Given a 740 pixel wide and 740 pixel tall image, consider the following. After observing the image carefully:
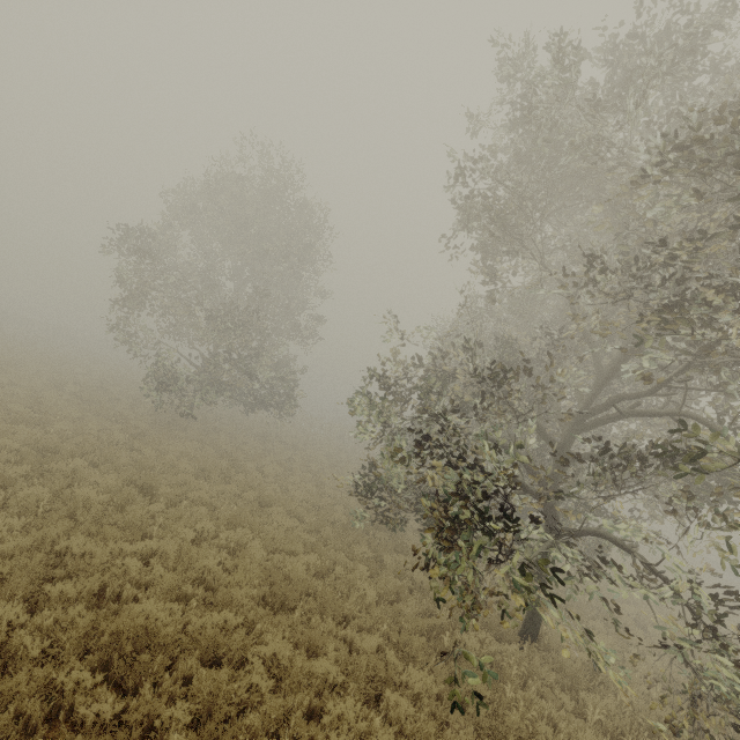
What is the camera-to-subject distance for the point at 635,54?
9.21 meters

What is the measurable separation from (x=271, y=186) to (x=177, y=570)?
1988cm

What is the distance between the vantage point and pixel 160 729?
4559 millimetres

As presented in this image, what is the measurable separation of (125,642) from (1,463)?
8082 mm

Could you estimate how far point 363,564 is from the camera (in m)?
10.5

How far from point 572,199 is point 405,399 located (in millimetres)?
8144

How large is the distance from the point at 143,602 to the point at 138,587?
0.67 m

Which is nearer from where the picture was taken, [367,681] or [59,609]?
[59,609]

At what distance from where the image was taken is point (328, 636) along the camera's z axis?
6.71 metres

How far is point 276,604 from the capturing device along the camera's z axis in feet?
24.7

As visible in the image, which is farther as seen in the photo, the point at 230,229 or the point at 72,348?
the point at 72,348

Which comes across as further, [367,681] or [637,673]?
[637,673]

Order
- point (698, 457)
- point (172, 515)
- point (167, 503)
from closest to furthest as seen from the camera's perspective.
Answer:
point (698, 457), point (172, 515), point (167, 503)

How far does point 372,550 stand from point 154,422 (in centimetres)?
1358

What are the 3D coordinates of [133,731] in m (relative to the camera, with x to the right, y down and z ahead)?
(-2.61, 3.99, 4.09)

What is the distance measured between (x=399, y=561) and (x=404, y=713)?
17.2 feet

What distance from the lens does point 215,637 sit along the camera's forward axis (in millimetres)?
5914

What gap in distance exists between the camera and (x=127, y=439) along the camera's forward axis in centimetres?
1514

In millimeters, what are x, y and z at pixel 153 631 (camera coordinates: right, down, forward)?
(-3360, 4059, 5734)

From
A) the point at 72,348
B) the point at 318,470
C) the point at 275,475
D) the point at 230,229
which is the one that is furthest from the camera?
the point at 72,348

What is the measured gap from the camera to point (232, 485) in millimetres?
12883

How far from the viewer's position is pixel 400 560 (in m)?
11.9

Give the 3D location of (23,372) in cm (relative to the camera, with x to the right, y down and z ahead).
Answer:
(-1898, 16, 2028)
